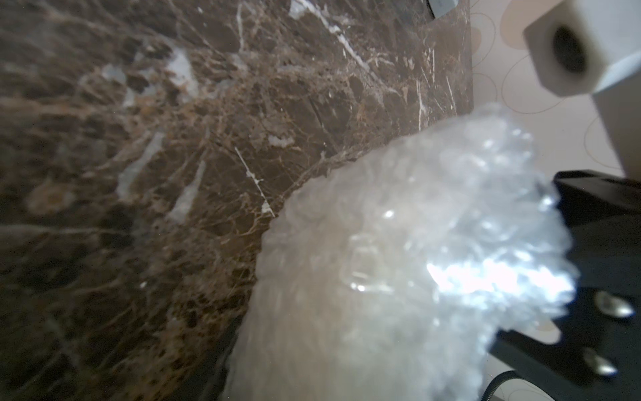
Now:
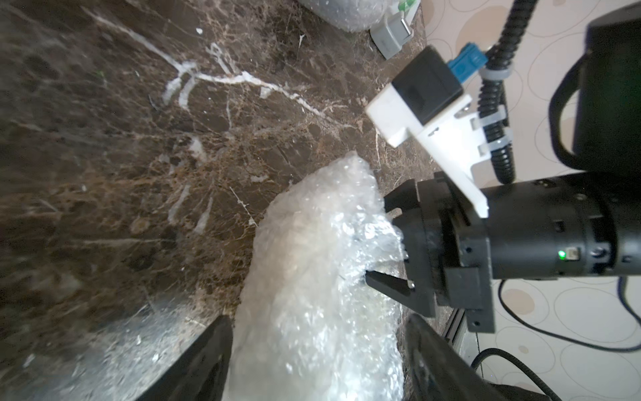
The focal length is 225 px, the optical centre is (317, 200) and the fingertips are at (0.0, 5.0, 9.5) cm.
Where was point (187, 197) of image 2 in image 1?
[158, 156]
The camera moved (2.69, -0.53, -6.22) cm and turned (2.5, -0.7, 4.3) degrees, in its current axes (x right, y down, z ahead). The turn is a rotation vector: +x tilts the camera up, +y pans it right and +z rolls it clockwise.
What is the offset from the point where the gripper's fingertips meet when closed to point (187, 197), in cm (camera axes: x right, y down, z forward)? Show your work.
Same point in image 1: (158, 156)
Lens distortion: small
Without the rotation = (158, 156) rotated by (-2.5, 0.7, -4.3) degrees = (161, 178)
Disparity in x = 161 − 187 = -26 px
Pixels from centre = 161 − 317 = -156 px
Depth = (focal length × move right − pixels from centre × move ahead) / disparity = (225 × 2.69 − (-156) × (-6.22)) / (-26) = (605.25 − 970.32) / (-26) = -365.07 / (-26) = 14.0 cm
Right of the camera = (x − centre x) × depth / focal length = (187 − 317) × 14.0 / 225 = -8.1 cm
Down from the camera = (y − centre y) × depth / focal length = (197 − 200) × 14.0 / 225 = -0.2 cm
Offset = (right, down, depth) − fingertips = (-8.1, -0.2, 14.0) − (0.0, 5.0, 9.5) = (-8.1, -5.2, 4.5) cm
Is that point where the fingertips would close? no
